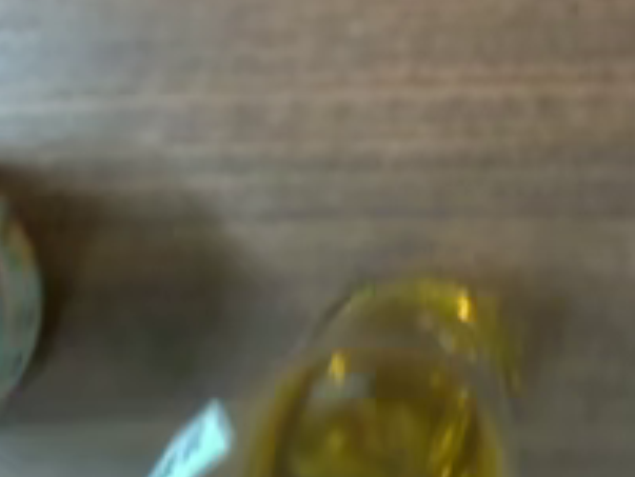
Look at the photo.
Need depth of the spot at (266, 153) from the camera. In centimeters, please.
The camera is 22.9 cm from the spot at (266, 153).
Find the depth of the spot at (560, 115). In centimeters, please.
Around 21.9 cm.
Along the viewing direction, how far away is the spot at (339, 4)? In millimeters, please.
Roughly 226 mm from the viewpoint.
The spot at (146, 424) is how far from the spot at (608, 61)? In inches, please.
Looks like 5.1 in.
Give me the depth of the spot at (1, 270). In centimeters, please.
Looks like 21.3 cm.
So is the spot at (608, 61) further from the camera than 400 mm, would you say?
no
